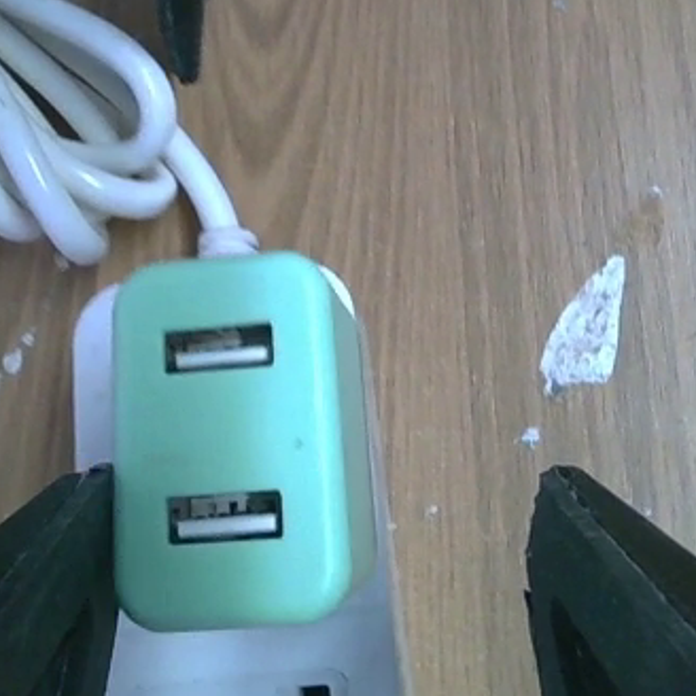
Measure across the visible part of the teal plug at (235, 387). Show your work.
Physical size ~ 3.9 cm
Endpoints: (228, 257), (249, 626)
Size in pixels = sqrt((249 - 228)**2 + (626 - 257)**2) = 370 px
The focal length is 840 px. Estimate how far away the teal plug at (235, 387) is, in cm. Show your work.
Depth = focal length * physical size / size in pixels = 840 * 3.9 / 370 = 8.9 cm
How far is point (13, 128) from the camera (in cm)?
15.2
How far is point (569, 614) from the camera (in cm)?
7.8
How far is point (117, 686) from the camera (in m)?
0.126
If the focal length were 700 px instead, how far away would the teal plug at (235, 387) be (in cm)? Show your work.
Depth = focal length * physical size / size in pixels = 700 * 3.9 / 370 = 7.4 cm
